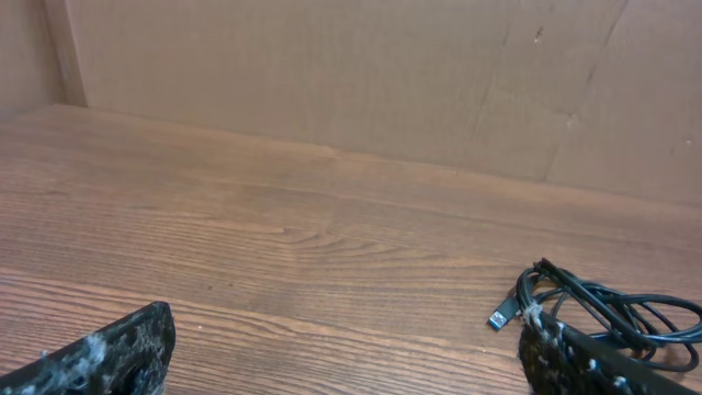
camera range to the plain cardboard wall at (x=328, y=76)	22.1 inches
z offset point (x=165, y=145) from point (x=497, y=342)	9.2 inches
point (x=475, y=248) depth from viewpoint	16.5 inches
